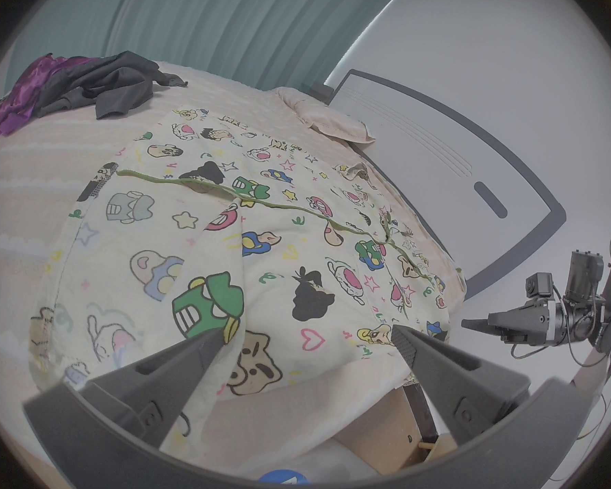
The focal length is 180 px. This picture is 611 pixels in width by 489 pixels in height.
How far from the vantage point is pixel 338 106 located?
1.02 m

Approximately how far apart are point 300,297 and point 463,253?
66.1 cm

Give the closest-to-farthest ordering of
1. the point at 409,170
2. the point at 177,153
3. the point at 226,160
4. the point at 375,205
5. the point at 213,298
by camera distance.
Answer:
the point at 213,298, the point at 177,153, the point at 226,160, the point at 375,205, the point at 409,170

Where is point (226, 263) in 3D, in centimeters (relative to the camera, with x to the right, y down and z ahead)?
(-6.2, 1.5, 13.3)

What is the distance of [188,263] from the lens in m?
0.12

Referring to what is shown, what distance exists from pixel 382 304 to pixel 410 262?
4.94 inches

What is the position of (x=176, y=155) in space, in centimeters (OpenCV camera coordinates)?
(-16.1, -11.0, 17.6)

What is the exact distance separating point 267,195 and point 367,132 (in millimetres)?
866

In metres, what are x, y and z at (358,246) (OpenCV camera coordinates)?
(0.079, 0.002, 0.257)

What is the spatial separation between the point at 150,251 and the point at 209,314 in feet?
0.22

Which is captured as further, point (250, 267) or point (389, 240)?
point (389, 240)

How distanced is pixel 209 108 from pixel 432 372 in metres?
0.54

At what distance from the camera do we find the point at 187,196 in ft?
0.50

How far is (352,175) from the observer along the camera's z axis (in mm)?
445

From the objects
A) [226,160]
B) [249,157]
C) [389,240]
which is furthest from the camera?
[389,240]

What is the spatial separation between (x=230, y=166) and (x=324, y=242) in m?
0.16

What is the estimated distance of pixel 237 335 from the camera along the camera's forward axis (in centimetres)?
10.4

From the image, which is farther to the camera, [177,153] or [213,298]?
[177,153]

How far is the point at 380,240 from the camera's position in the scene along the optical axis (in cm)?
31.5

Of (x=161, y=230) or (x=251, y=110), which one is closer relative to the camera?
(x=161, y=230)

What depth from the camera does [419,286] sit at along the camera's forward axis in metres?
0.27

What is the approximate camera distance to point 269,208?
0.20 meters

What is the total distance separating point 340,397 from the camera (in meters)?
0.12
